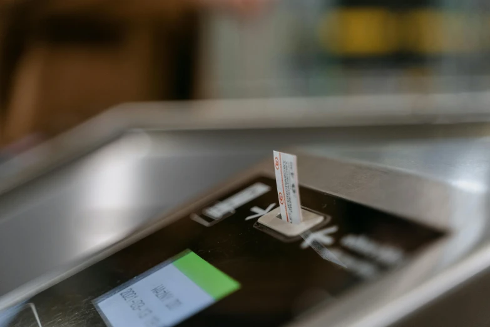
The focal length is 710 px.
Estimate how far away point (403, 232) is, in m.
0.437
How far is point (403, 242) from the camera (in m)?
0.428
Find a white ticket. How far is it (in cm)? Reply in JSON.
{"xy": [288, 186], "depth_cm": 50.3}
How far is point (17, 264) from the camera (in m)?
0.710
